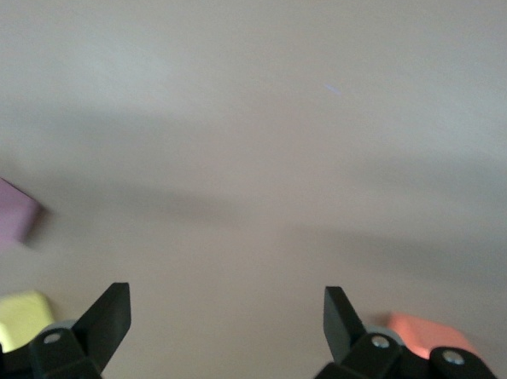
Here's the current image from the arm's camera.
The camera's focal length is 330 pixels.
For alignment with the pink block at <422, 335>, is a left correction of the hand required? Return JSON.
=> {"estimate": false}
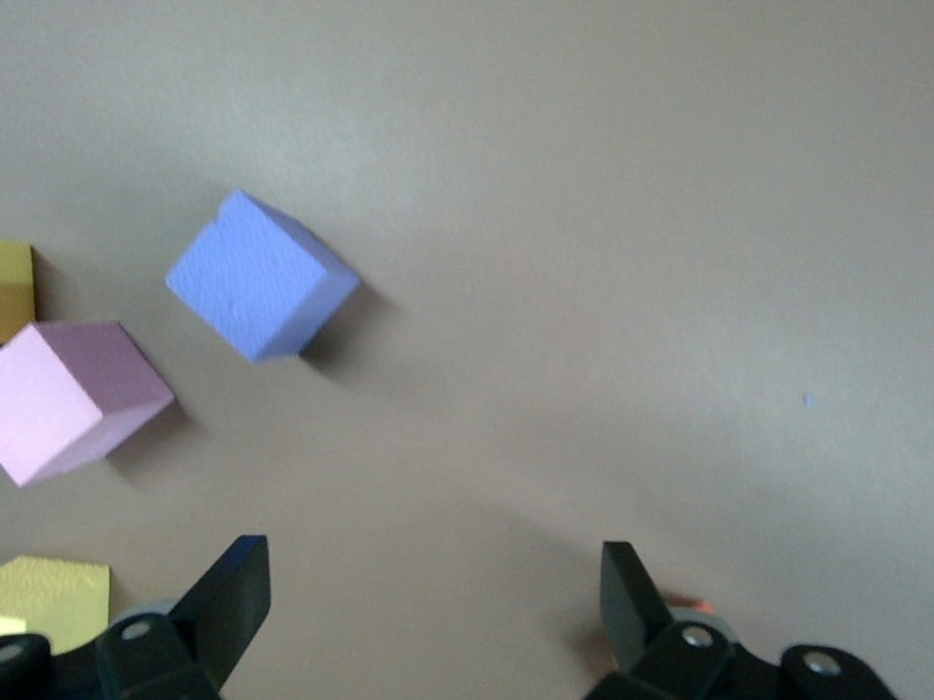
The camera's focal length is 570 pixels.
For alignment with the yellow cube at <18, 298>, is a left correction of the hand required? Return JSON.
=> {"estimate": true}
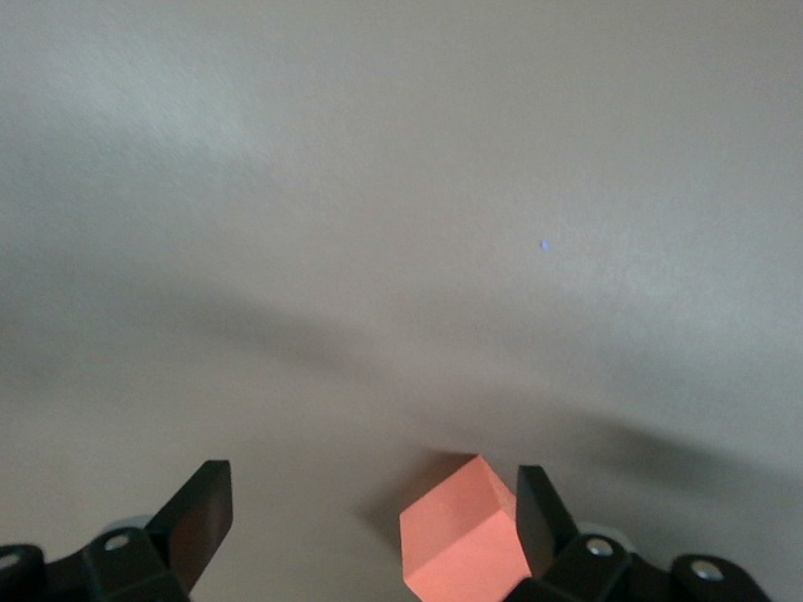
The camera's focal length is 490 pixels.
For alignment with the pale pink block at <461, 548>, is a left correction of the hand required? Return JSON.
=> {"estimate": false}
